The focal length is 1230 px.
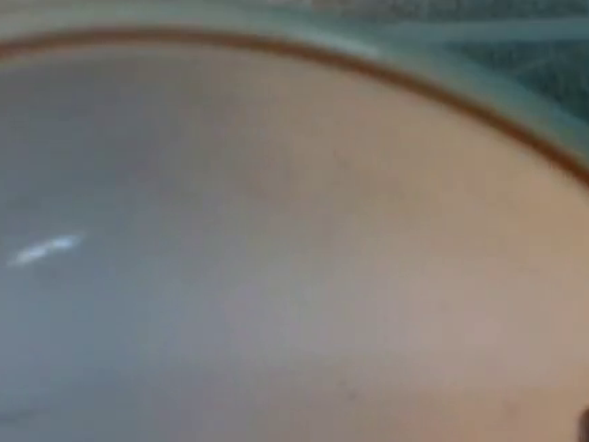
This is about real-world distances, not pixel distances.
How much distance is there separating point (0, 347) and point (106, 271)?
1.6 cm

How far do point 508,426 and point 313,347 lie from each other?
0.085 ft

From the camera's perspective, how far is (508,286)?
0.146 meters

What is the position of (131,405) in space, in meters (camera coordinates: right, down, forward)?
(-0.020, 0.023, 0.160)

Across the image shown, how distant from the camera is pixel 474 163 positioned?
0.143 metres

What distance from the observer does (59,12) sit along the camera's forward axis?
0.513 feet

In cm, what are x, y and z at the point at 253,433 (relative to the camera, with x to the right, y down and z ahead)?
(-0.5, 2.7, 15.9)

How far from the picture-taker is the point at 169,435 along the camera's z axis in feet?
0.530

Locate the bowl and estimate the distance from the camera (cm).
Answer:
(136,348), 15.7 cm

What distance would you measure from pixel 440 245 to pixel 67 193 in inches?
1.73

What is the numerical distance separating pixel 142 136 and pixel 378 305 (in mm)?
34

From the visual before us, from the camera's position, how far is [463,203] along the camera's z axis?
14.5 centimetres

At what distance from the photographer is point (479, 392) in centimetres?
15.2

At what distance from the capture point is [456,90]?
0.490 ft

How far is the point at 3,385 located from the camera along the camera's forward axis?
0.160m
